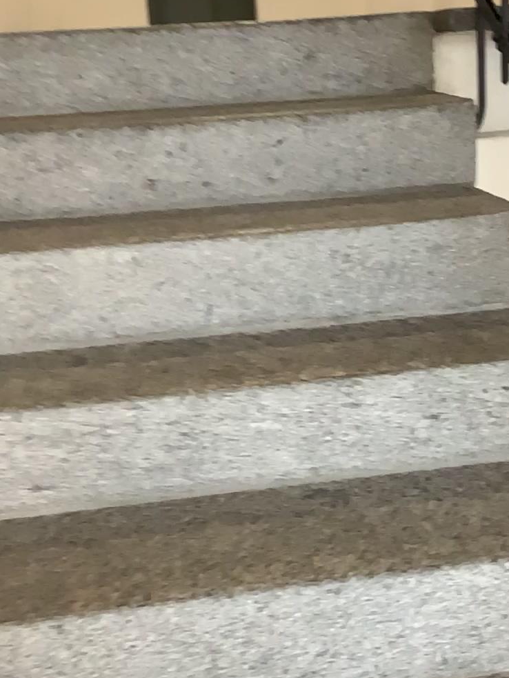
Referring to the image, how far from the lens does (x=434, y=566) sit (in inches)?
50.7

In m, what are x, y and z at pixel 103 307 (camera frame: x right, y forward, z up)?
(-0.24, 1.77, 0.05)

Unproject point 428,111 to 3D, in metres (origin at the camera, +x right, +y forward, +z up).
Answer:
(0.34, 2.17, 0.45)

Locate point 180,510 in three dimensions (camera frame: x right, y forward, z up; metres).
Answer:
(-0.10, 1.49, -0.23)

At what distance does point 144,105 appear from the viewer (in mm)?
2149

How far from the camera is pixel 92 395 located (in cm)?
152

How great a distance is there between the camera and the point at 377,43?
7.76 feet

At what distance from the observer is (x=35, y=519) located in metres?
1.50

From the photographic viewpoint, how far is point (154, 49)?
7.57 ft

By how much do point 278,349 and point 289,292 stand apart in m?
0.14

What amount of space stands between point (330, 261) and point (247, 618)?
700 millimetres

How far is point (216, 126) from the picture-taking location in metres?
2.05

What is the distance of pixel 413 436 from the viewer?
1.56 meters

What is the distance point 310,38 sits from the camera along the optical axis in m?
2.38
